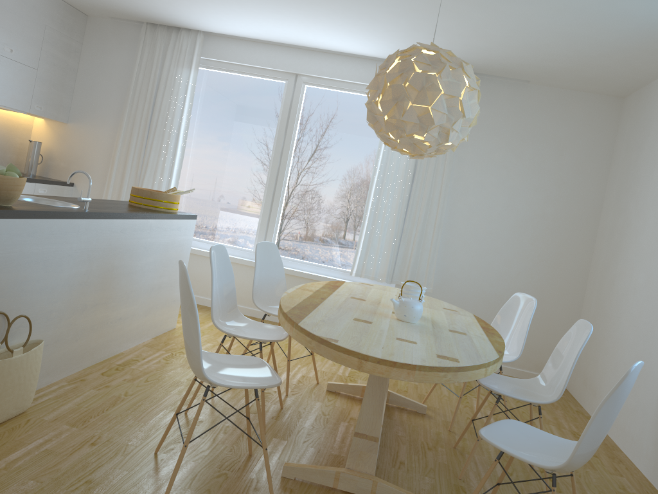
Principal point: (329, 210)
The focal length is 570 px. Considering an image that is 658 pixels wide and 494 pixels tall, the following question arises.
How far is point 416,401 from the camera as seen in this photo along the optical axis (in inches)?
149

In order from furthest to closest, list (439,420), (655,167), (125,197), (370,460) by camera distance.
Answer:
(125,197), (655,167), (439,420), (370,460)

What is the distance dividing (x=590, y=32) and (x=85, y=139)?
15.9 ft

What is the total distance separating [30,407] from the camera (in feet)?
9.06

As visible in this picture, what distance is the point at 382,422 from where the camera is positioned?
3.21 m

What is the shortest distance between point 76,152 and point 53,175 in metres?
0.36

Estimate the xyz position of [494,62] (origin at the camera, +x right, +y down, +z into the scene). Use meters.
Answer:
(1.42, -1.27, 4.87)

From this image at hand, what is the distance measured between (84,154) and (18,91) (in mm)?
950

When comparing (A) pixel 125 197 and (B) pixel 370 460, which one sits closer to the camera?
(B) pixel 370 460

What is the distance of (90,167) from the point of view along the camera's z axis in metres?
5.95

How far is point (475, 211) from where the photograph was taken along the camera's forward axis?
5359 millimetres

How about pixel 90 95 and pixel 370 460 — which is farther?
pixel 90 95

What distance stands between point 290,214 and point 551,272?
100.0 inches

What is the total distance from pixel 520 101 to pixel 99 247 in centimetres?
391

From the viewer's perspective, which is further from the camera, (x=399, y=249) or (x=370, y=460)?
(x=399, y=249)

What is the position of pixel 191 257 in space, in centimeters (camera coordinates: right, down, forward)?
(-140, 47, 577)

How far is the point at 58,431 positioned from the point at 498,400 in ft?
7.04

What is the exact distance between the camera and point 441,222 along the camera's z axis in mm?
5337

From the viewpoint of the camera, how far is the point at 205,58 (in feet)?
19.1

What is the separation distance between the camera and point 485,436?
7.24ft

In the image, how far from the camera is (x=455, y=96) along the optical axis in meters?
2.91

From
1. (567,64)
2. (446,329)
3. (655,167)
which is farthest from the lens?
(567,64)

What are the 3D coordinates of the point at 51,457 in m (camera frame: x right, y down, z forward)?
(-1.15, 1.02, 2.35)
